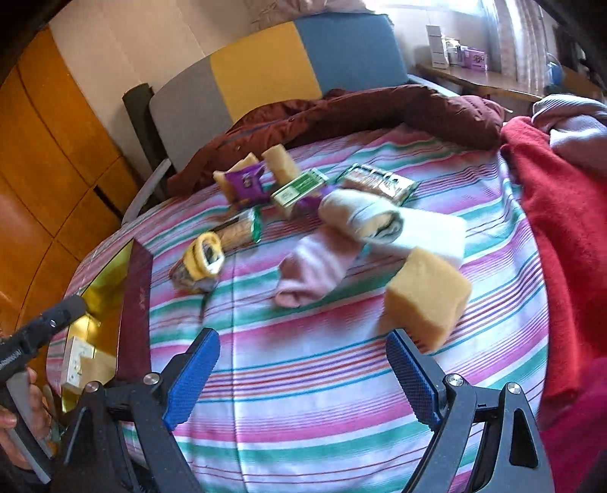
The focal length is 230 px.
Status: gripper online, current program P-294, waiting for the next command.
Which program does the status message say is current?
P-294
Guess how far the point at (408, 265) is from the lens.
0.177 metres
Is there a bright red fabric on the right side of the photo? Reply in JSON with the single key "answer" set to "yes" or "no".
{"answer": "yes"}
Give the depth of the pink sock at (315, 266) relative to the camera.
0.196 metres
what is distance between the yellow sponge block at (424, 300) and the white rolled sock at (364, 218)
0.078 metres
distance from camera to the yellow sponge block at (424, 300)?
0.150 metres
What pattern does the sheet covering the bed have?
Multicoloured stripes
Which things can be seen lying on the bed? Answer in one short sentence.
There are sponge-like yellow blocks, small wrapped packets, a pink sock, a rolled pale cloth and an open box with a gold inside.
